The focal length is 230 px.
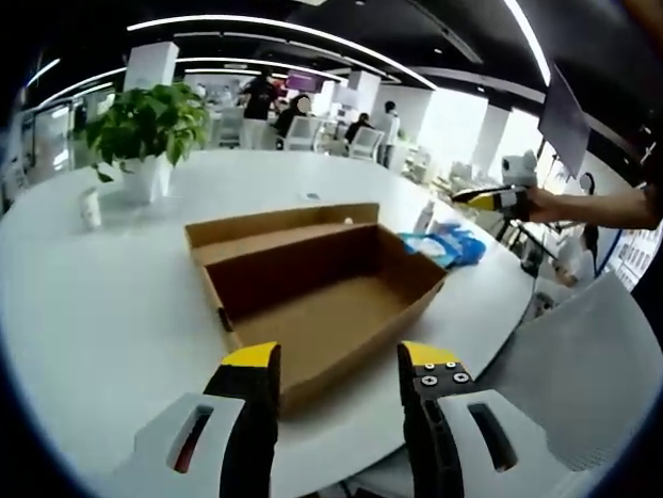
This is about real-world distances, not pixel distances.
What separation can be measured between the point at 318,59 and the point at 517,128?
5.508 metres

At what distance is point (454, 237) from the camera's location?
20.86 inches

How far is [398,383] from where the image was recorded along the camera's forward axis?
23.9cm

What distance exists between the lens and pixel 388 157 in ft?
11.721

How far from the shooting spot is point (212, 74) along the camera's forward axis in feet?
13.275

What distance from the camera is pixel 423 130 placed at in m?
4.731

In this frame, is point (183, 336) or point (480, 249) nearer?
point (183, 336)

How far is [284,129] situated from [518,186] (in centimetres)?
281.1

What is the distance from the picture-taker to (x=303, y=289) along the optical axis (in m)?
0.337

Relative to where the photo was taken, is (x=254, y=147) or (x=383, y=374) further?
(x=254, y=147)

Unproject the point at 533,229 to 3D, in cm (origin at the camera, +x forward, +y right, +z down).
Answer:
(77.7, 99.4, -9.1)

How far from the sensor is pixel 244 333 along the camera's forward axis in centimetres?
25.1

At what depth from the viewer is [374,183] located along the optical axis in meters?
0.920

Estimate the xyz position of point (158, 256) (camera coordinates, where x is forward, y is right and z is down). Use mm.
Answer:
(309, -304, 14)

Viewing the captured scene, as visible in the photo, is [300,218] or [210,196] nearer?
[300,218]

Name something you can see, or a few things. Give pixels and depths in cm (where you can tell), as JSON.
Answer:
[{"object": "potted green plant", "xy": [147, 135]}, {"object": "small white bottle", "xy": [91, 208]}, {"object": "grey chair", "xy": [573, 365]}, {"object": "open brown cardboard shoe box", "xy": [323, 306], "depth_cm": 31.9}, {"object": "white table", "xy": [99, 311]}]

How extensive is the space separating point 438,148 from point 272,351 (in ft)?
18.367

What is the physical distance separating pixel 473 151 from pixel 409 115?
6.866ft
